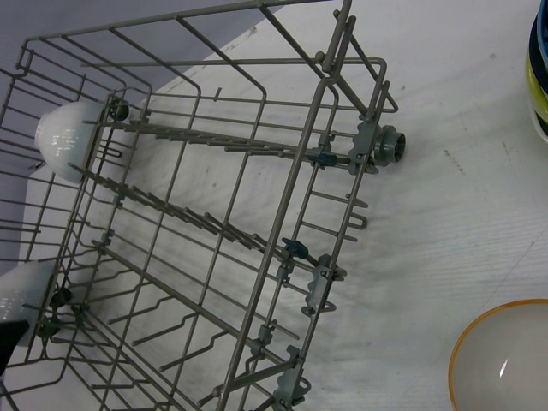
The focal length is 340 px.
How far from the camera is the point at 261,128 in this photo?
0.316m

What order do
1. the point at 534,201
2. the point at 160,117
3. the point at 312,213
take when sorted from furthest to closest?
1. the point at 160,117
2. the point at 312,213
3. the point at 534,201

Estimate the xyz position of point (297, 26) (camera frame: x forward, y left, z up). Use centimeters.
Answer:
(31.4, -1.6, 17.3)

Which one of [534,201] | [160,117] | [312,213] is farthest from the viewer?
[160,117]

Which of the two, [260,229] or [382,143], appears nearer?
[382,143]

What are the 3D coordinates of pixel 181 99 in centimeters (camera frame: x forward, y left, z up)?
(38.9, 11.5, 12.9)

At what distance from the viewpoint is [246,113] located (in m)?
0.334

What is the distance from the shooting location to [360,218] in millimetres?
229

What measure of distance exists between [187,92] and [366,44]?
21.8 centimetres

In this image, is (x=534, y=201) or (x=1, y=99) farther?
(x=1, y=99)

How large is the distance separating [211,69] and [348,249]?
260mm

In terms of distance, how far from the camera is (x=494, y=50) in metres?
0.205

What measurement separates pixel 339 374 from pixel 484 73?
0.710ft

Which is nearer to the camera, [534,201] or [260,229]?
[534,201]

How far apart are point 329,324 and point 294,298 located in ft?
0.105

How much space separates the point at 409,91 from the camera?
231 mm

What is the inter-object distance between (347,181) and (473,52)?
0.115 m

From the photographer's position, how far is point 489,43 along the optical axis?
0.680ft

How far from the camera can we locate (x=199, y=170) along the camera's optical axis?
34.7 cm

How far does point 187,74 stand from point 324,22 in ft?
0.571

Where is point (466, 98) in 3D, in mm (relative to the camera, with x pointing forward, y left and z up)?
(213, -118, 72)

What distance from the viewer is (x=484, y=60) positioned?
20.9 cm

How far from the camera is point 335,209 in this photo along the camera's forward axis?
25.0cm
